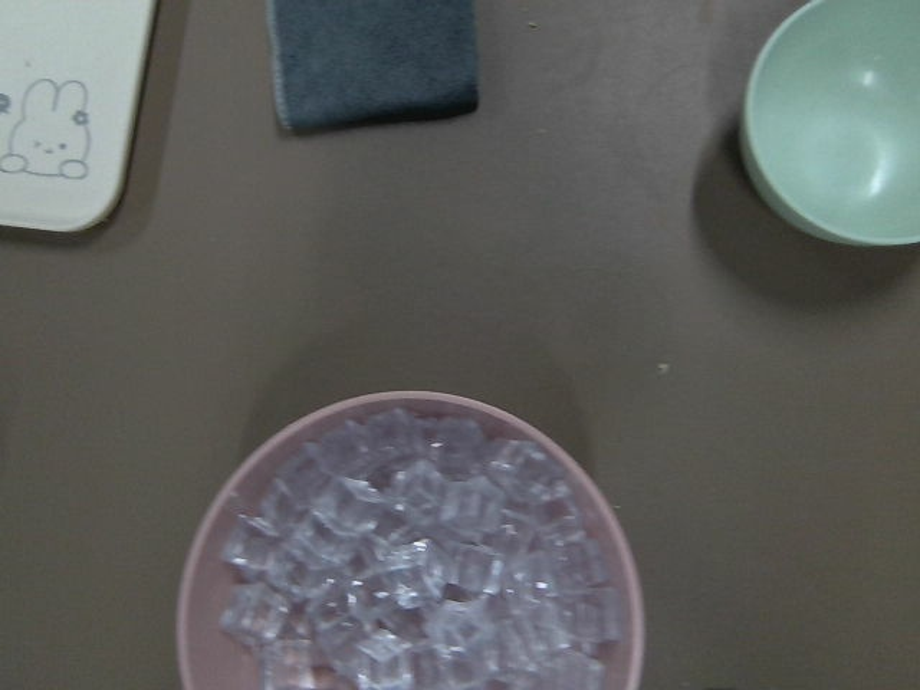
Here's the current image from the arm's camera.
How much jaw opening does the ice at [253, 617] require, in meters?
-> 0.03 m
